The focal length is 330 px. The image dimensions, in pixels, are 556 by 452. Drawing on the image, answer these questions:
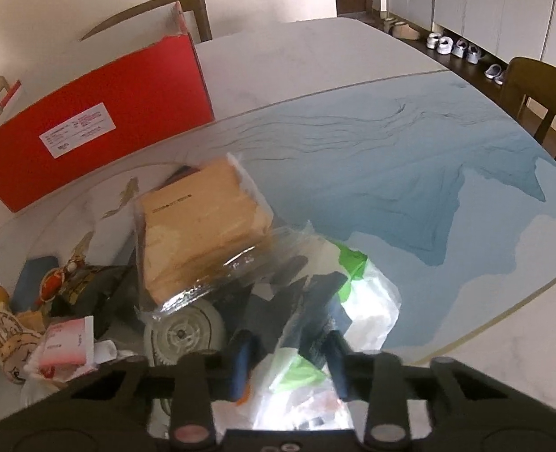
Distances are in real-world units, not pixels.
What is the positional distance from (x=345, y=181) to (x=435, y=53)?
7.944 ft

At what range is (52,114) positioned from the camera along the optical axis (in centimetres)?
25.8

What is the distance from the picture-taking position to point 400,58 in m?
0.393

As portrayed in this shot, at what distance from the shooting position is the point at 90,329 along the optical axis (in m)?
0.161

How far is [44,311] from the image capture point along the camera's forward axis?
0.204 meters

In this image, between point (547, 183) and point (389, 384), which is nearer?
point (389, 384)

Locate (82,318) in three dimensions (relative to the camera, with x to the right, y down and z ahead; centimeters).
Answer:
(-11.4, 5.1, 16.4)

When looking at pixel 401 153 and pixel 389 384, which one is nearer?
pixel 389 384

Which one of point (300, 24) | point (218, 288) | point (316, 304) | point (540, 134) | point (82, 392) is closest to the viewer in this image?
point (82, 392)

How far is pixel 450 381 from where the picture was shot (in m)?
0.069

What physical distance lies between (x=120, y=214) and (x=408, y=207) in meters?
0.241

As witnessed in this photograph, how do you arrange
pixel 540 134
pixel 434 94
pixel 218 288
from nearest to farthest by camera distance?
1. pixel 218 288
2. pixel 434 94
3. pixel 540 134

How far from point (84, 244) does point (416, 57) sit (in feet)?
1.514

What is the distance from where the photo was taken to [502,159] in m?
0.257

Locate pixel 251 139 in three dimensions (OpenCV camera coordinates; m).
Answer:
(-0.025, -0.083, 0.311)

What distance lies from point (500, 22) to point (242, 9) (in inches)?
62.13

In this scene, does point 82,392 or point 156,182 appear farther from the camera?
point 156,182

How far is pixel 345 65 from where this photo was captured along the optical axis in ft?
1.275

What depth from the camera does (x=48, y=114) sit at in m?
0.256

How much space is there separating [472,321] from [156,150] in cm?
32.1

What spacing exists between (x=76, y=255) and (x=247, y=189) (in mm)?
169

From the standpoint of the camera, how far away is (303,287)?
15.0 cm

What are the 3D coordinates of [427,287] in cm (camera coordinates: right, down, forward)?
(9.5, 3.8, 19.4)
